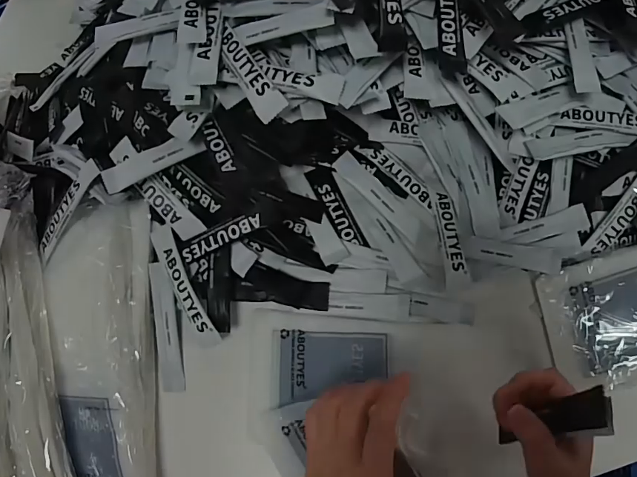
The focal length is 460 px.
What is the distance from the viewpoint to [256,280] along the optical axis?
415 millimetres

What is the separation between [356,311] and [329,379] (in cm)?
6.7

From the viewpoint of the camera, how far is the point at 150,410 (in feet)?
1.27

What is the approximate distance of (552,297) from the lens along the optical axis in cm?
37.4

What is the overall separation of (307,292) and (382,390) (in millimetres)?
150

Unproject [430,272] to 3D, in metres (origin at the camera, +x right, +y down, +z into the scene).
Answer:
(0.103, 0.033, 0.414)

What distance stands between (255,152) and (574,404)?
1.090ft

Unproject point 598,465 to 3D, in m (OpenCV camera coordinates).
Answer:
(0.282, 0.257, 0.377)

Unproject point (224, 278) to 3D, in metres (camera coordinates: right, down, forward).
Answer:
(-0.086, 0.037, 0.411)

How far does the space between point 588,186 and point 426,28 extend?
235mm

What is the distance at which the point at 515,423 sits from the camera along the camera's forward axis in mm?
253

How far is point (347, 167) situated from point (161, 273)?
0.21 m

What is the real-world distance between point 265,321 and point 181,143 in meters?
0.18

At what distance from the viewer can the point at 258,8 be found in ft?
1.11

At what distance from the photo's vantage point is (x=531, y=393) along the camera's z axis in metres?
0.27

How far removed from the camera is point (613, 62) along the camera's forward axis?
34.3 cm

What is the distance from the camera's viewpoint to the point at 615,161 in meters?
0.37

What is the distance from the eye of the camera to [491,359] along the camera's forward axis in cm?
37.4
